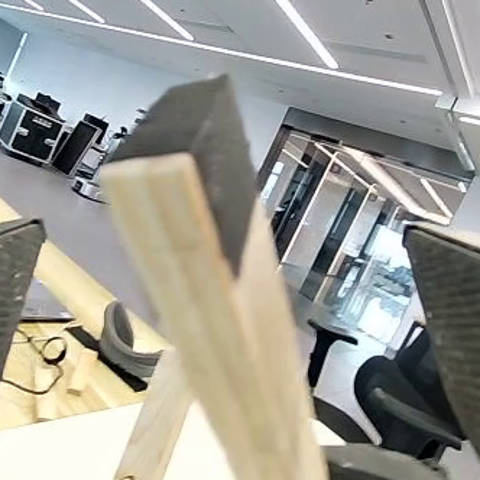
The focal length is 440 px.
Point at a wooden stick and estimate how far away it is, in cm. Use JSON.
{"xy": [158, 427], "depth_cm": 32.3}
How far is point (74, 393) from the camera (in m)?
0.664
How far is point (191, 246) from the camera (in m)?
0.071
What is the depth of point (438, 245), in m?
0.079
